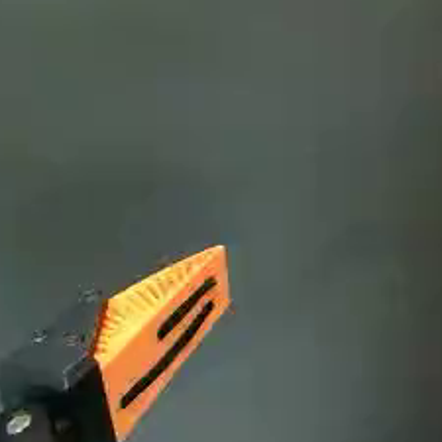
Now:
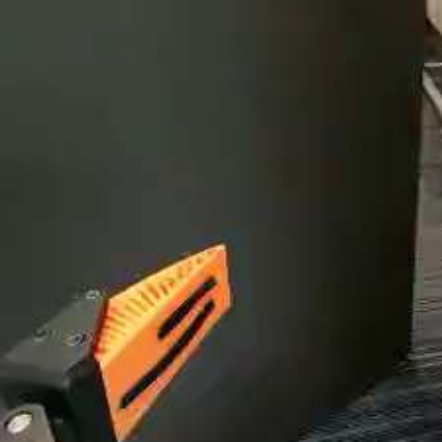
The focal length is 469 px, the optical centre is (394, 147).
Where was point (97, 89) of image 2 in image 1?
[154, 214]
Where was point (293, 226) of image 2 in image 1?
[375, 424]
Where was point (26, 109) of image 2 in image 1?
[42, 226]
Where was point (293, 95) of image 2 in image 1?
[433, 261]
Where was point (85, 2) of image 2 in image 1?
[170, 92]
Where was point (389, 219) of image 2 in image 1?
out of view
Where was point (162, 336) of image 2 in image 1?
on the gripper
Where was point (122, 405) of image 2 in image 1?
on the gripper
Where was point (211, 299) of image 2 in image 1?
on the gripper
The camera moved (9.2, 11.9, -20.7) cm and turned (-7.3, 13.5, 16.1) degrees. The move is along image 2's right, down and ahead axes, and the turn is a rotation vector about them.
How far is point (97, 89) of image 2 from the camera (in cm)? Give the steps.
Same point in image 1: (154, 214)
Lens distortion: small
Corrected for the turn = (154, 214) rotated by (7.3, -13.5, -16.1) degrees = (27, 250)
Disparity in y = 250 - 89 = 161 px
Pixels from centre = 250 - 147 = 103 px
Depth = (focal length · move down - pixels from centre · move ahead) / disparity = (469 · 11.9 - 103 · (-20.7)) / 161 = (5581.1 - (-2132.1)) / 161 = 7713.2 / 161 = 47.9 cm
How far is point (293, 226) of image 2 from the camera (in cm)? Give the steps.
Same point in image 1: (375, 424)
Lens distortion: small
Corrected for the turn = (375, 424) rotated by (7.3, -13.5, -16.1) degrees = (335, 363)
Disparity in y = 363 - 226 = 137 px
Pixels from centre = 363 - 147 = 216 px
Depth = (focal length · move down - pixels from centre · move ahead) / disparity = (469 · 11.9 - 216 · (-20.7)) / 137 = (5581.1 - (-4471.2)) / 137 = 10052.3 / 137 = 73.4 cm
